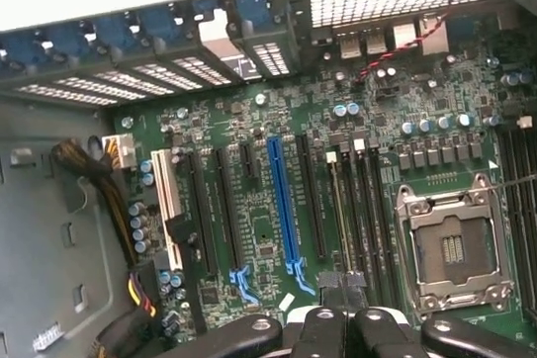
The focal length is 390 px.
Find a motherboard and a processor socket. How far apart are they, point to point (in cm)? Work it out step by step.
Motherboard: pixel (411, 177), depth ~ 28.6 cm
Processor socket: pixel (453, 226), depth ~ 28.3 cm
Offset across the image ~ 4.7 cm
Depth offset = 28.6 - 28.3 = 0.3 cm
Straight-line distance = sqrt(offset across the image**2 + depth offset**2) = sqrt(4.7**2 + 0.3**2) = 4.7 cm
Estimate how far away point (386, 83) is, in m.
0.284
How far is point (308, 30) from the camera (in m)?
0.249
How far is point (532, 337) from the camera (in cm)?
28.7
